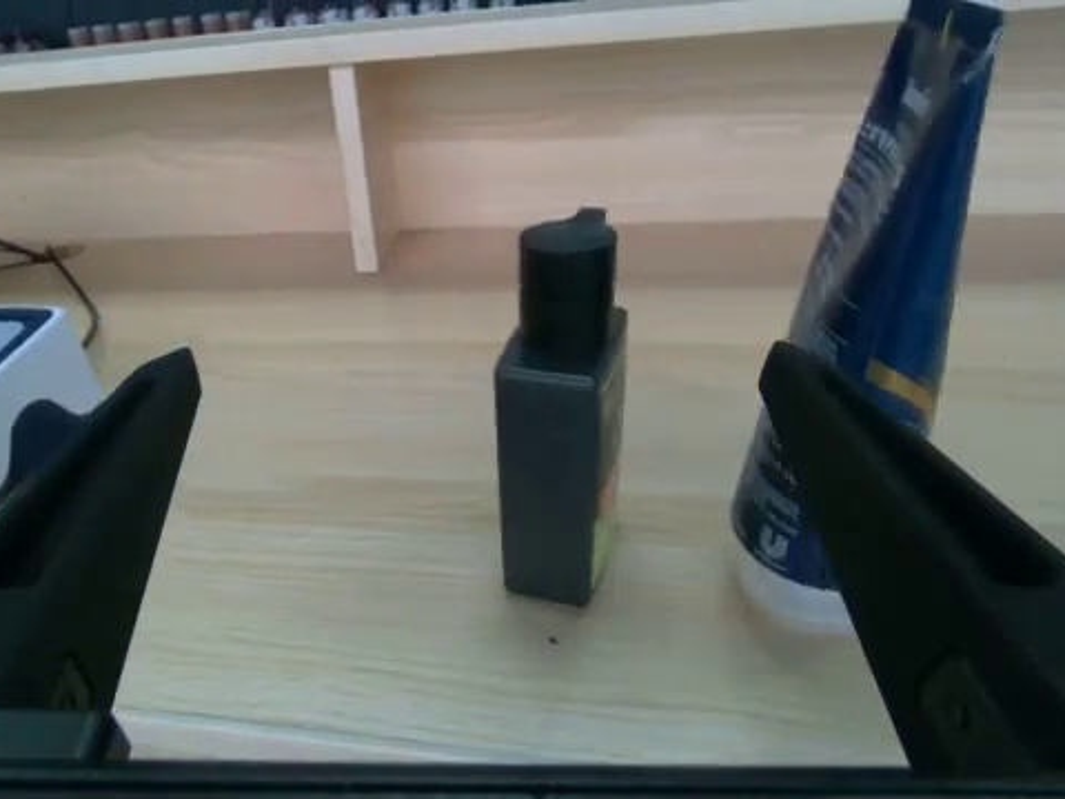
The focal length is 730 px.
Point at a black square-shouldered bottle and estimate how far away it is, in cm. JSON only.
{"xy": [560, 373], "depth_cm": 22.3}
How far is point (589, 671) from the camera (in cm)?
24.3
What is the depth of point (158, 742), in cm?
24.1
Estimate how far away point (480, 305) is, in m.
0.48
